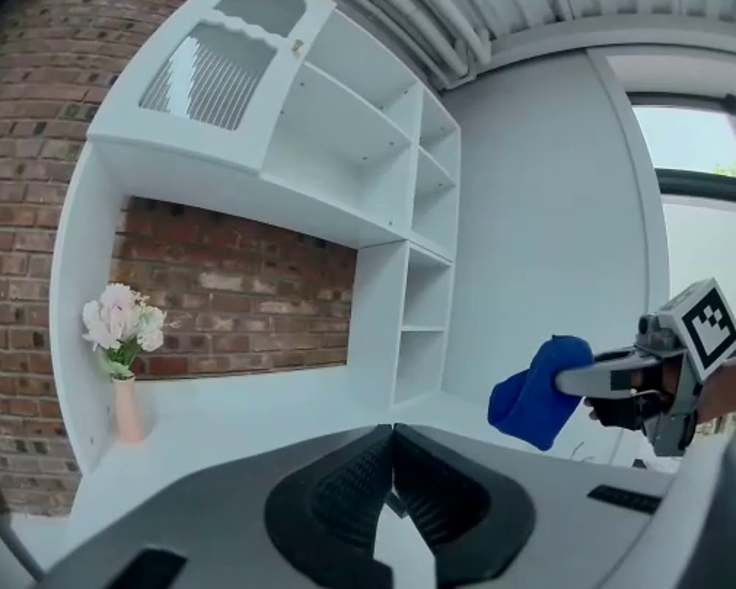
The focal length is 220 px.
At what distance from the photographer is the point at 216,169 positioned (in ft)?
1.045

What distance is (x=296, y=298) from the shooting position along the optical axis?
0.732 metres

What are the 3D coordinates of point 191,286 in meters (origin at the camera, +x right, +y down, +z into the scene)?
(-0.480, -0.030, 0.525)

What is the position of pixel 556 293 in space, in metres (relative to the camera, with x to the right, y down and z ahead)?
(0.783, -0.018, 0.740)

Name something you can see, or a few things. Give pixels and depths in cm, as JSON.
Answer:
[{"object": "cloth", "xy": [535, 392], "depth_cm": 18.2}]

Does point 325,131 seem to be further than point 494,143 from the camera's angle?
No

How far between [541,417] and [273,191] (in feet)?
1.801

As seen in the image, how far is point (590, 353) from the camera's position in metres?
0.165

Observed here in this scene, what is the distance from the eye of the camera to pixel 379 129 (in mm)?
580

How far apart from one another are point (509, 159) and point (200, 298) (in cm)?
143.6

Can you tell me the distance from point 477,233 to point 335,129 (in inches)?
31.58

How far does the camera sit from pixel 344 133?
2.019ft

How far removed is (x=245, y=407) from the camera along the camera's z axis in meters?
0.518

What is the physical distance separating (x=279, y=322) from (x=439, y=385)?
0.624m

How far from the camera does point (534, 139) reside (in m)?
0.835

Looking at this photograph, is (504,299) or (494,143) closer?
(504,299)

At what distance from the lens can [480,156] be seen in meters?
1.048

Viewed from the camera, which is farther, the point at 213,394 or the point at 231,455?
the point at 213,394
